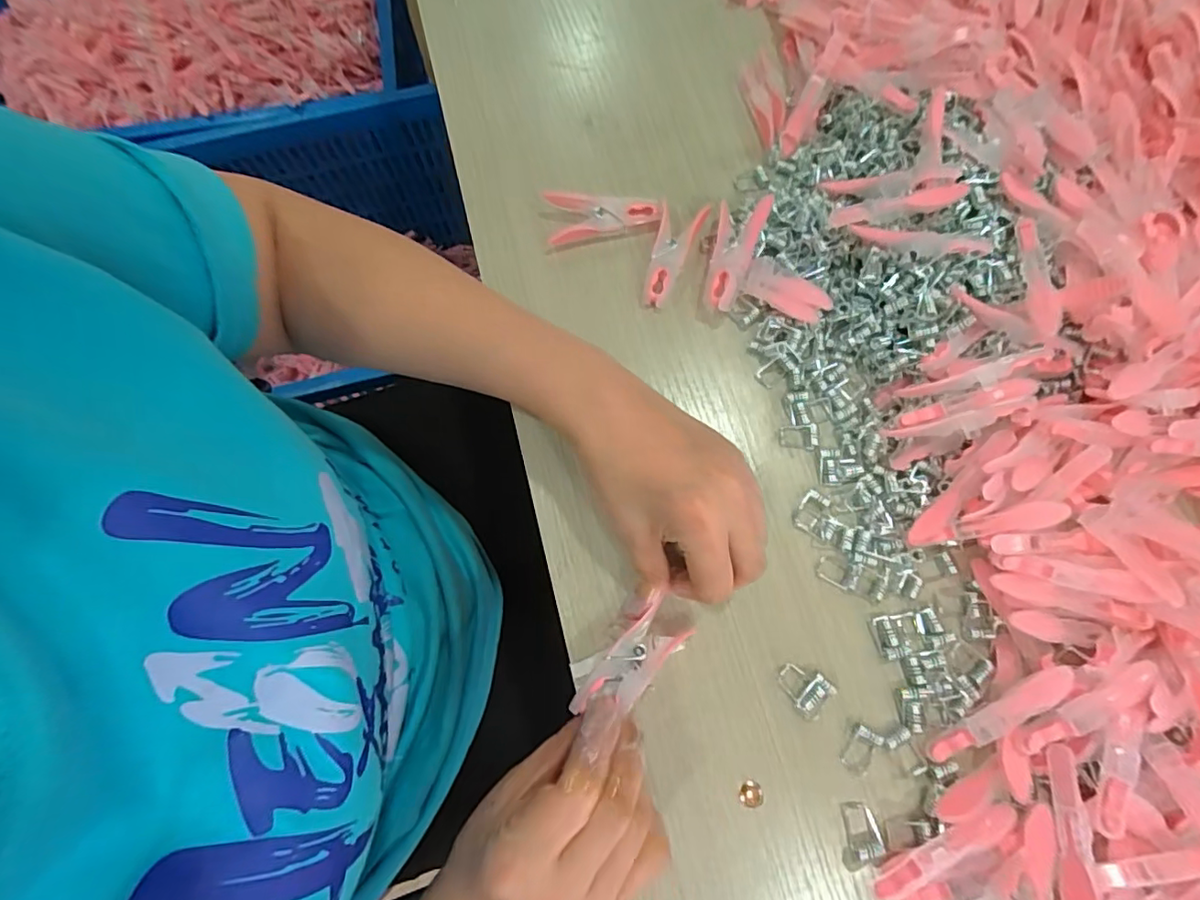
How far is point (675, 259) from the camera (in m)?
0.36
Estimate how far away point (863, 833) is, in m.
0.27
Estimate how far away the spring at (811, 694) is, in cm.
29.4
